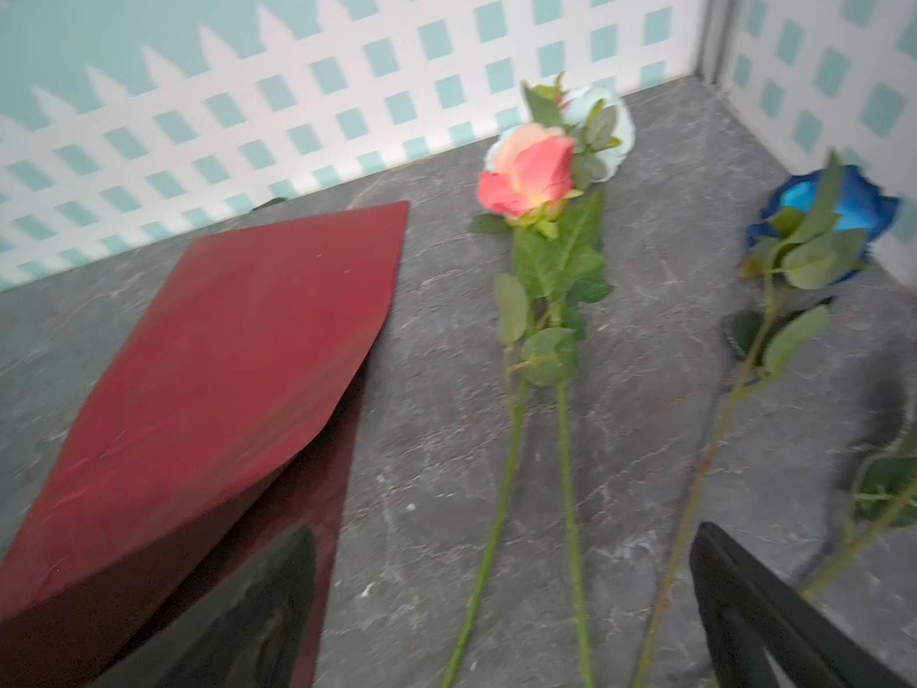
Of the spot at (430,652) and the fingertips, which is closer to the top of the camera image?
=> The fingertips.
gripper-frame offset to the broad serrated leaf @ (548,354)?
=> Right 32 mm / down 36 mm / forward 153 mm.
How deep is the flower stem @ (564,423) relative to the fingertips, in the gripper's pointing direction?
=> About 124 mm.
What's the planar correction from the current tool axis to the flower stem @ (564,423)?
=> Right 39 mm / down 65 mm.
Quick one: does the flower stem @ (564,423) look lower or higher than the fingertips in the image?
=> Higher.
